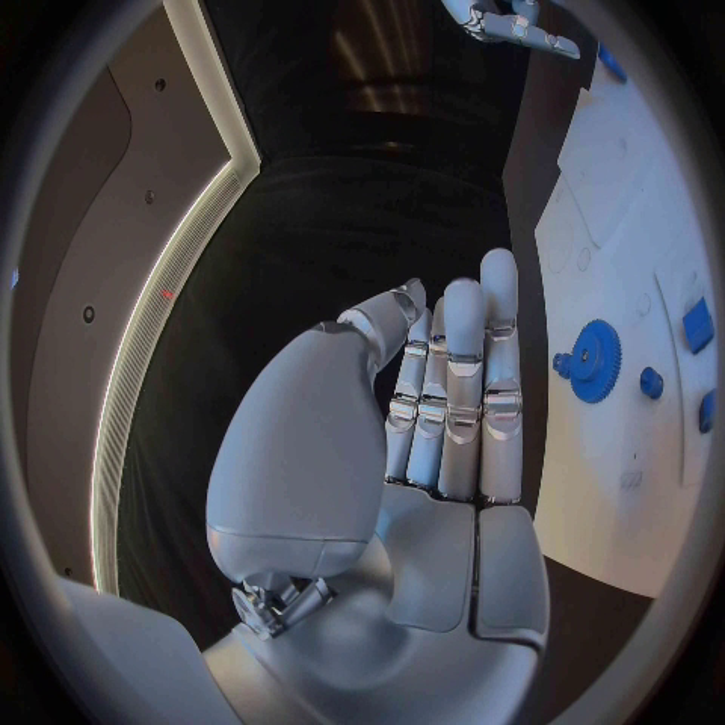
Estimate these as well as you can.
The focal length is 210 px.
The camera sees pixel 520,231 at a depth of 361 mm.
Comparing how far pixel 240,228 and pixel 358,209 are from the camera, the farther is pixel 240,228.
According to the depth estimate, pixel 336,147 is 1042 mm from the camera.
